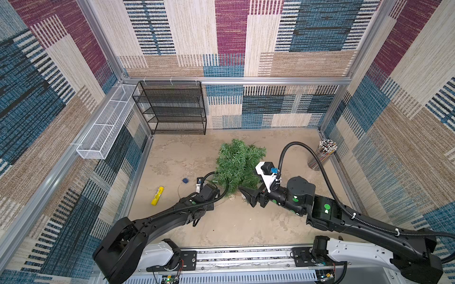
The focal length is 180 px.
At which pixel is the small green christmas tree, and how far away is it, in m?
(237, 160), 0.641 m
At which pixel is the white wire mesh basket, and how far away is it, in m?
(96, 145), 0.709 m
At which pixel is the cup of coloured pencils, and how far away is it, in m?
(325, 149), 0.897 m
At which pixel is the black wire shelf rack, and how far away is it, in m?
(167, 107), 1.131 m
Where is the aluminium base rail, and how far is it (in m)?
(210, 266), 0.739 m
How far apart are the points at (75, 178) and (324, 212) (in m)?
0.849
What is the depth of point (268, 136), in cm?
120.3
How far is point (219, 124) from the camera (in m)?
1.245
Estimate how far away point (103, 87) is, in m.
0.831
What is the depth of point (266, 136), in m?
1.201
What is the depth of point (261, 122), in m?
1.246
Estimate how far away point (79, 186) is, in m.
0.685
